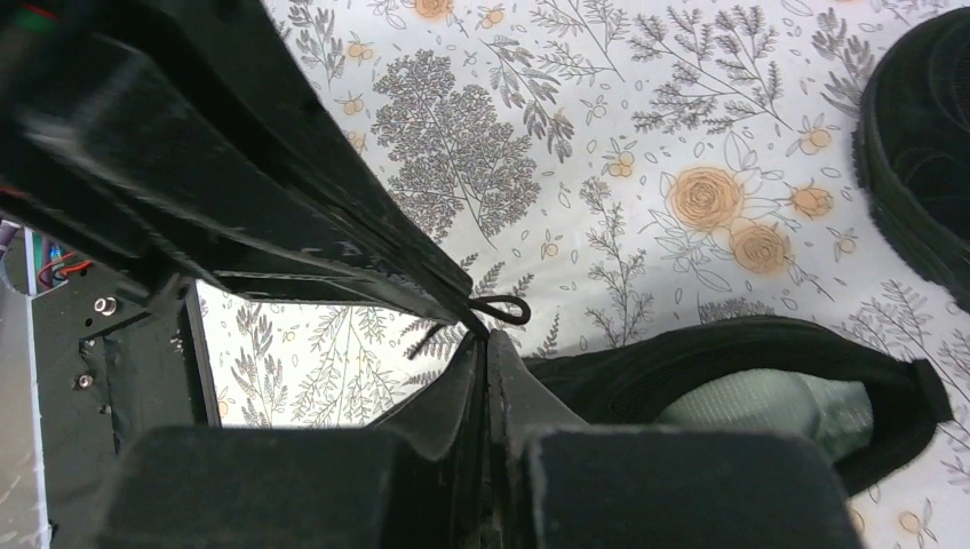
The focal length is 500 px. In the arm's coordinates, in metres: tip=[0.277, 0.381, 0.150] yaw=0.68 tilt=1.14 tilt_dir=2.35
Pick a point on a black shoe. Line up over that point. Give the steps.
Black shoe: pixel (911, 143)
Going straight down, the gripper lands at: (542, 372)
Gap right in the picture ≈ 0.180 m
Gap up in the picture ≈ 0.097 m
Picture right, in the arm's axes = (cos(yaw), sin(yaw)) = (cos(0.68), sin(0.68)) = (0.778, 0.629)
Picture up, in the arm's axes = (-sin(yaw), cos(yaw)) = (-0.629, 0.778)
Move = gap right × picture right + gap up × picture up = 0.180 × (0.778, 0.629) + 0.097 × (-0.629, 0.778) = (0.079, 0.189) m
Goal = tip + move = (0.277, 0.381) + (0.079, 0.189) = (0.356, 0.570) m
Length of the move = √(0.079² + 0.189²) = 0.205 m
Lined up before the move (within 0.02 m)? 0.205 ≥ 0.02, so no
